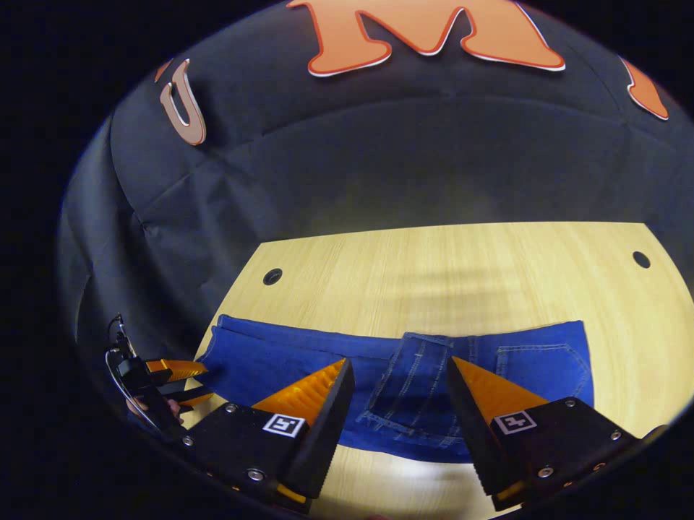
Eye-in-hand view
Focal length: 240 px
Based on this photo, what's the distance between point x=526, y=334 and the table seen at x=479, y=267? Answer in mm. Reply in plain English.
The distance is about 166 millimeters.
Is the table seen at x=479, y=267 at less than 160 millimeters from the camera?
no
Which is further off, point x=382, y=179 or the jeans seen at x=407, y=375? Reply in plain English.
My answer is point x=382, y=179.
distance from camera to point x=452, y=242? Answer in mm. Reply in plain English.
That's 433 millimeters.
